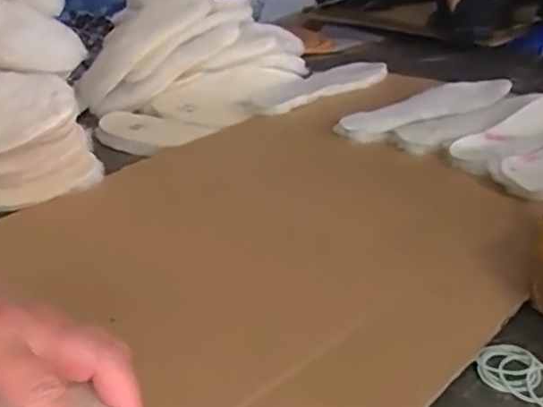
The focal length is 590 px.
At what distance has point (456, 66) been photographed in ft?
3.76

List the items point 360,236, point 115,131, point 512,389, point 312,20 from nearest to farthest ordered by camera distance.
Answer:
1. point 512,389
2. point 360,236
3. point 115,131
4. point 312,20

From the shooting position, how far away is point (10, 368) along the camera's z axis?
263 mm

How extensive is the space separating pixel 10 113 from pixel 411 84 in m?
0.62

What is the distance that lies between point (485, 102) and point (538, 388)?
1.767 feet

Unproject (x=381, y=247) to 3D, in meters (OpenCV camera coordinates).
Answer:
(0.116, 0.046, 0.623)

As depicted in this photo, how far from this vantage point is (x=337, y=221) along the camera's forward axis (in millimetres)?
677

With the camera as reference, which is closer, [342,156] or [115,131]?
[342,156]

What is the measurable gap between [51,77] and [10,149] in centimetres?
10.0

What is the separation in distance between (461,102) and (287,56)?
324 mm

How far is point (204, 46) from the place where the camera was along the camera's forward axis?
3.255ft

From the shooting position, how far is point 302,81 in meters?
1.04

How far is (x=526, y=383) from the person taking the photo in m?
0.42

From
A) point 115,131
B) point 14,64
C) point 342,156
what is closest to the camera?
point 14,64

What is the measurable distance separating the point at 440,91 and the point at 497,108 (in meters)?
0.12

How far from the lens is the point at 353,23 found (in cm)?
146.8

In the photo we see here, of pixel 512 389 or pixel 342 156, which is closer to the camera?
pixel 512 389

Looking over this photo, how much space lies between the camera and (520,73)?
1.12 metres

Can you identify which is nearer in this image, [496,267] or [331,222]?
[496,267]

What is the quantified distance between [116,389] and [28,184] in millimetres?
497

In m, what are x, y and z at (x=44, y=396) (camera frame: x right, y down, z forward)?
(-0.101, 0.086, 0.261)

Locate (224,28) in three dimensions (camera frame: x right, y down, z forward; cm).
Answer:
(-8.0, -29.7, 100.9)

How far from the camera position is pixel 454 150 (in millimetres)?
721
